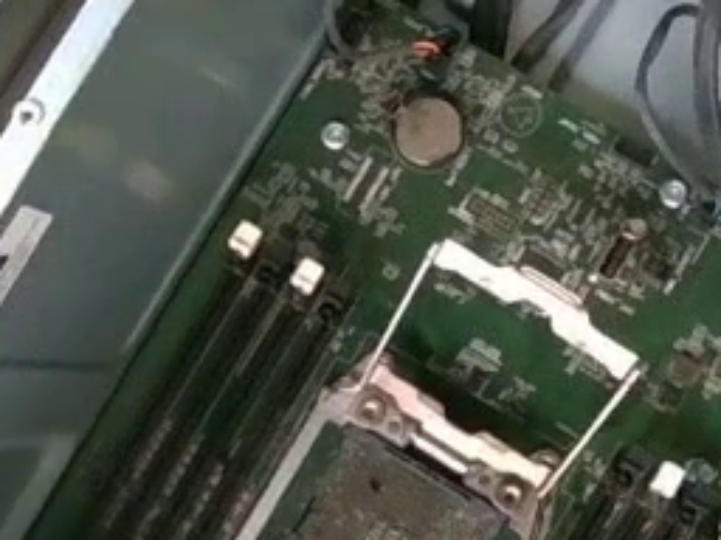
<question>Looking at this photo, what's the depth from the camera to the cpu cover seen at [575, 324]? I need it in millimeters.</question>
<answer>321</answer>
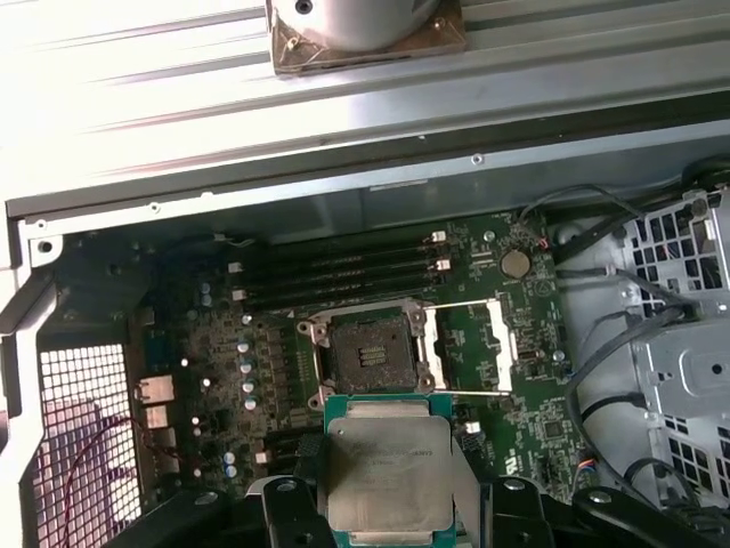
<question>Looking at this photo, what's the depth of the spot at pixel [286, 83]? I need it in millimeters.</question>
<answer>374</answer>
